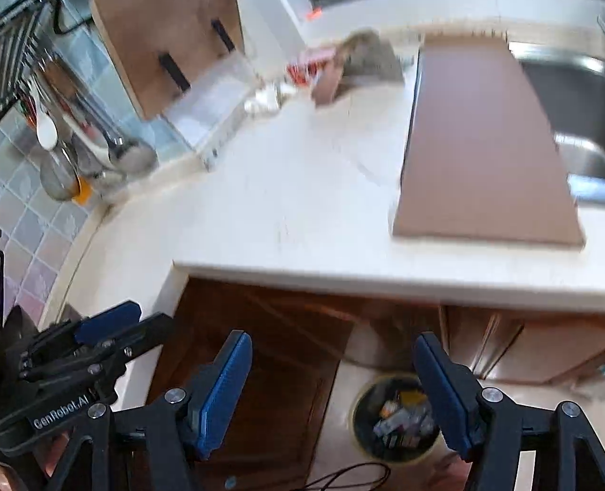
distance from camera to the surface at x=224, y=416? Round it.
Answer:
8 cm
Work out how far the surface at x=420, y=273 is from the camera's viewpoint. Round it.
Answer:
23 cm
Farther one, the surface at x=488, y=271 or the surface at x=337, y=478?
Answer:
The surface at x=337, y=478
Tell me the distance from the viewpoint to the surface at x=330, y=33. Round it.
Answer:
58 cm
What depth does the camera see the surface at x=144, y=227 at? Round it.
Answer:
53 cm
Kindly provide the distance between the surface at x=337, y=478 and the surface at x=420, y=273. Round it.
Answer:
95 cm
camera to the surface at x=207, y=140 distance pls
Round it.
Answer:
51 cm
